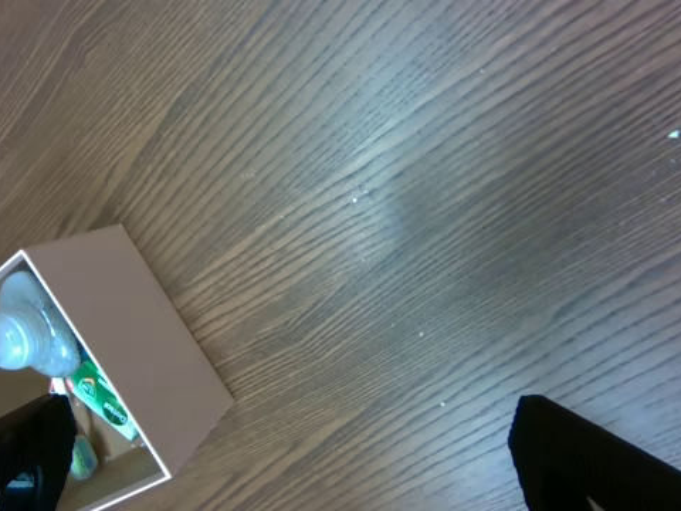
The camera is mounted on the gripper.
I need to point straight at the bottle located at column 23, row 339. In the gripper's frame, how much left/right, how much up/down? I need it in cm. 17.5 cm to the left and 10.7 cm down
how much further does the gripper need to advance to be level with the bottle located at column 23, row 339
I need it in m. ~0.179 m
